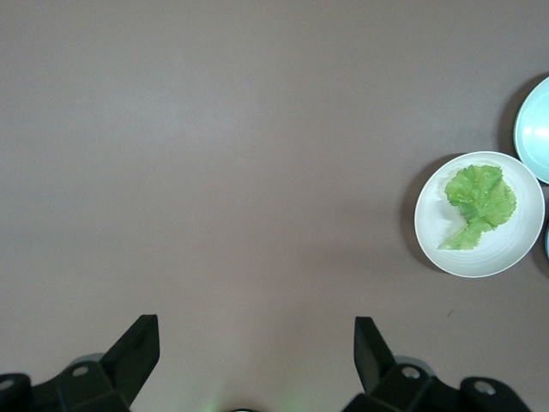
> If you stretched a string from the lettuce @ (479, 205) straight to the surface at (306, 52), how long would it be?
405 mm
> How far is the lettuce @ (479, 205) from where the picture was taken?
584 mm
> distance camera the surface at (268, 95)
582 mm
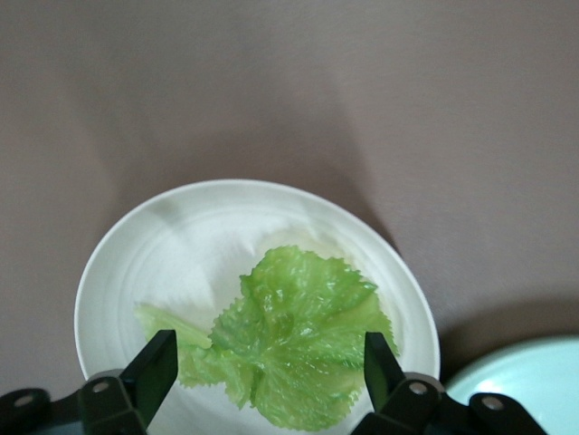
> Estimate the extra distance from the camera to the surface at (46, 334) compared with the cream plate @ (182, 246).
46 mm
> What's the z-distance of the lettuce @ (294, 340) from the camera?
216 mm
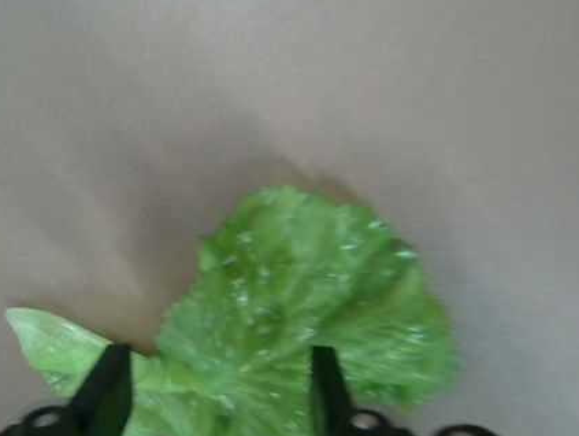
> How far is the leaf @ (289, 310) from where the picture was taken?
199 mm
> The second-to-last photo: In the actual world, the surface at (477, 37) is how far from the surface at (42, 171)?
273 mm
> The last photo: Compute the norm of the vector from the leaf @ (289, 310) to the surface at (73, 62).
122 mm
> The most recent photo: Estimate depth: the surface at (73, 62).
188 mm
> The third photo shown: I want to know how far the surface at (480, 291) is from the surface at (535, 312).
24 mm
